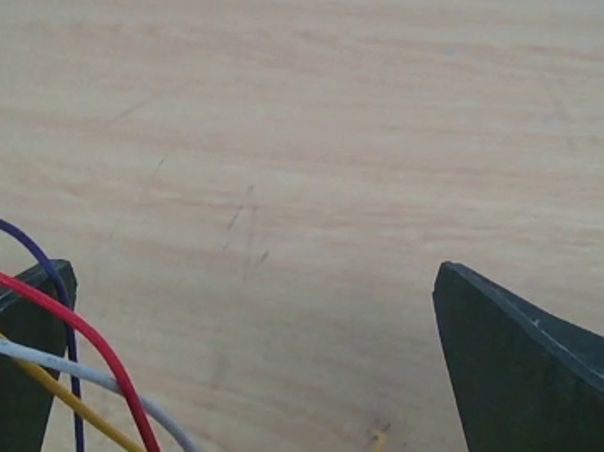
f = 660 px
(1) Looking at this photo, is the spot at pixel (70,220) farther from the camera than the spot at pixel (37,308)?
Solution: Yes
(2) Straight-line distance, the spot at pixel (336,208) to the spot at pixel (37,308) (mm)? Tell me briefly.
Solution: I get 229 millimeters.
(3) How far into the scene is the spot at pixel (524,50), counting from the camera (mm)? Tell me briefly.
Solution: It's about 421 millimeters away.
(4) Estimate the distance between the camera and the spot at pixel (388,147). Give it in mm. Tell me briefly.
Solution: The depth is 369 millimeters.
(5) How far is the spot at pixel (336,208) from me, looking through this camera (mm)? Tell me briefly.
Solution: 340 millimeters or so.
